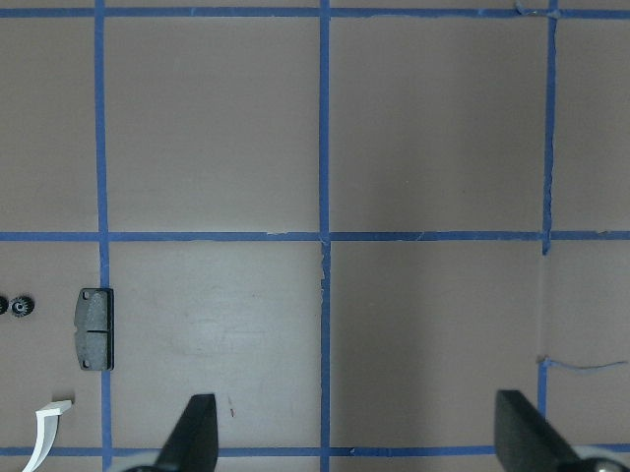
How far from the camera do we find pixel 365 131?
1.618ft

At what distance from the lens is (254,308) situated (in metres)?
0.501

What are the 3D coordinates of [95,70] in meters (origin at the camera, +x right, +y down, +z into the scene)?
(-0.237, -0.179, 0.487)

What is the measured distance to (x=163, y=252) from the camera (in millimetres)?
497

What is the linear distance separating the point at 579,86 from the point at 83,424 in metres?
0.658

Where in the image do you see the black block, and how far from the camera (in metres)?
[94,328], 0.489 metres

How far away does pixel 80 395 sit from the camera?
19.79 inches

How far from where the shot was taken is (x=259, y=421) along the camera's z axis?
0.506 m

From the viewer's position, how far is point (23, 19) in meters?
0.483

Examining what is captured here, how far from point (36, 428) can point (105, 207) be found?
257 millimetres

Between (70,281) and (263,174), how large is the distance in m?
0.241

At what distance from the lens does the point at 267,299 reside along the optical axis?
500mm

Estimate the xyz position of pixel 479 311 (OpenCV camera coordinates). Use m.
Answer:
(0.179, 0.081, 0.503)

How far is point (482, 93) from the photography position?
49.3cm

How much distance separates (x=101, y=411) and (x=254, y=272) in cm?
22.9
